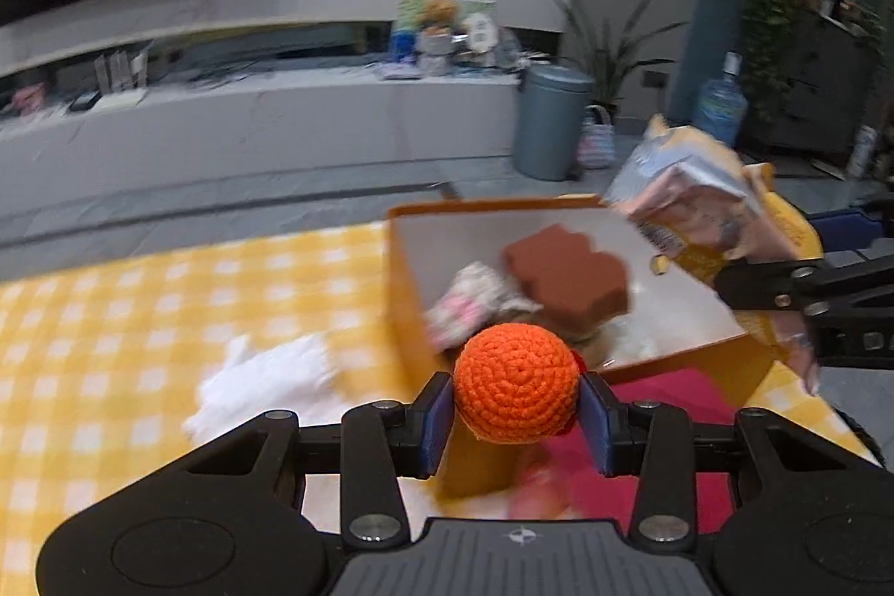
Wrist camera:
Is a rightward sweep from the image centre the one that risks meeting the white cloth located at [290, 375]?
no
Claim one: the grey bin located at [557, 93] is bigger than the orange crochet ball. Claim two: the orange crochet ball is bigger than the grey bin located at [557, 93]. Which claim is true, claim one or claim two?
claim one
Suppose a gap were cut just big enough for the grey bin located at [557, 93] to drop through. Could the orange crochet ball be dropped through it?
yes
Someone sharing the camera's viewpoint is told to glance toward the white cloth located at [290, 375]. With 12 o'clock straight ahead, should they glance nearer 3 o'clock or 9 o'clock?
9 o'clock
